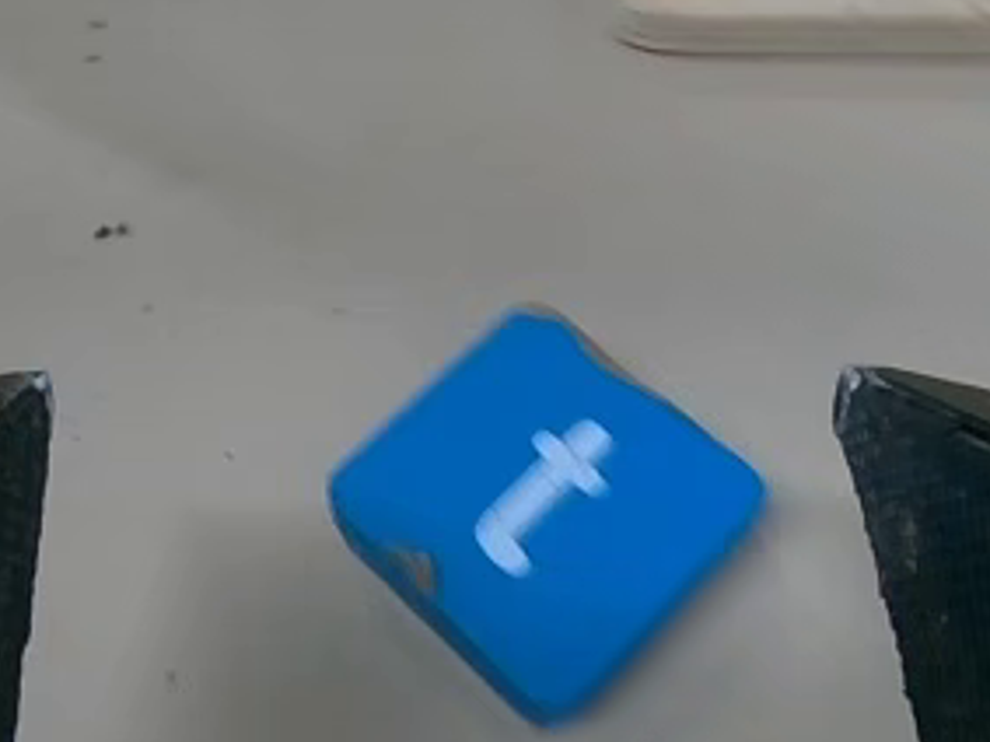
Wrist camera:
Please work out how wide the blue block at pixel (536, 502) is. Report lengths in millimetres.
30
